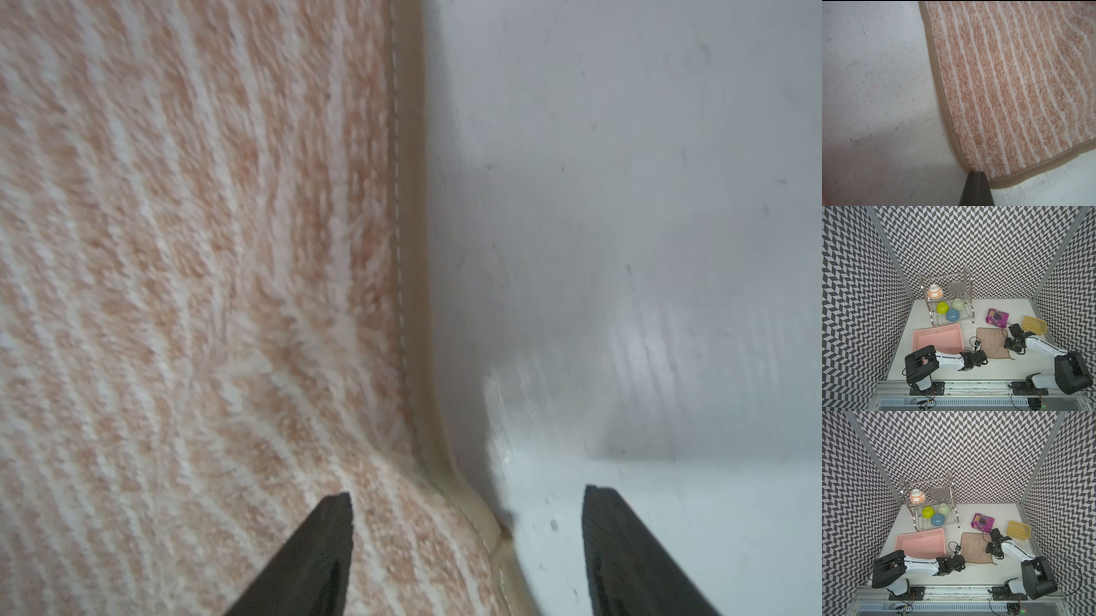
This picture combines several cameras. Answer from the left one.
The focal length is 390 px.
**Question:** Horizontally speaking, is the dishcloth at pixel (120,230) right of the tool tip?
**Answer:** no

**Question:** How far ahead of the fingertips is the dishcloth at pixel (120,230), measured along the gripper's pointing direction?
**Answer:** Around 3.8 cm forward.

